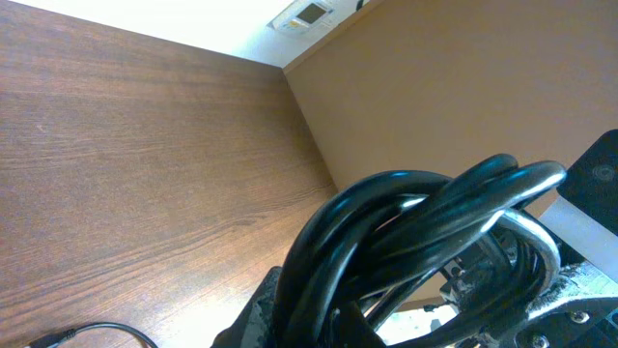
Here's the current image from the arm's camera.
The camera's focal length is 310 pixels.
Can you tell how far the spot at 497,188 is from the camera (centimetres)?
8.8 cm
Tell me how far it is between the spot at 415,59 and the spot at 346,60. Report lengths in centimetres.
20.2 cm
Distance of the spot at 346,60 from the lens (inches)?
37.0 in
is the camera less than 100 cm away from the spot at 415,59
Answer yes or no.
Yes
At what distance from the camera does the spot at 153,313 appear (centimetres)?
41.9 cm
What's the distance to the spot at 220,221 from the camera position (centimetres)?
57.3 cm
